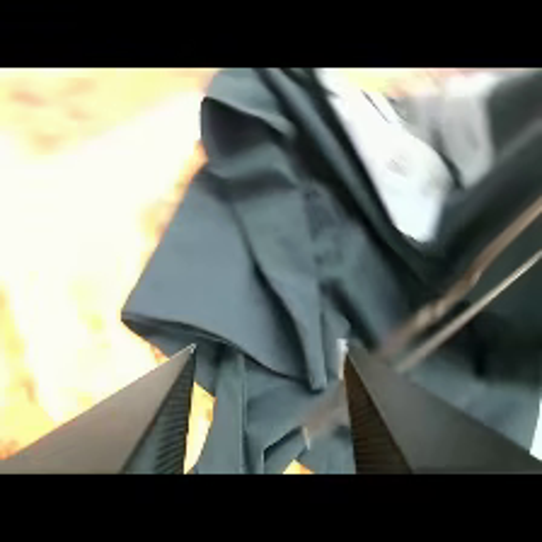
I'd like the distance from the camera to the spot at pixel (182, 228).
41.3 cm.

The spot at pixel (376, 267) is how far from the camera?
45.6 cm.

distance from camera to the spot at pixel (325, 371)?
41.2 cm.

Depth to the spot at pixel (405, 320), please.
45.5 cm.

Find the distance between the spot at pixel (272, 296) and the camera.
42.6 cm.

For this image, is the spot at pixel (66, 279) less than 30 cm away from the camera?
Nope.

